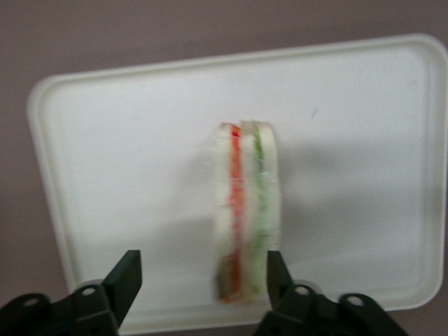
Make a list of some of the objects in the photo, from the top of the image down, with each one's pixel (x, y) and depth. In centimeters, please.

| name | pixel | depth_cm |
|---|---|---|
| white plastic tray | [125, 155] | 25.1 |
| wrapped sandwich | [248, 215] | 20.5 |

